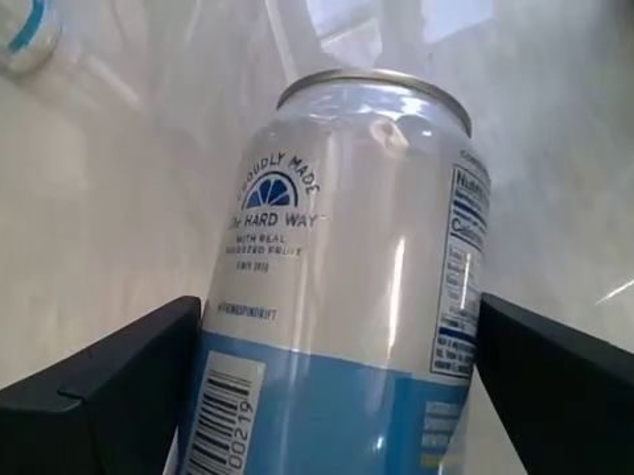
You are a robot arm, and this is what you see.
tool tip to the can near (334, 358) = 34 mm
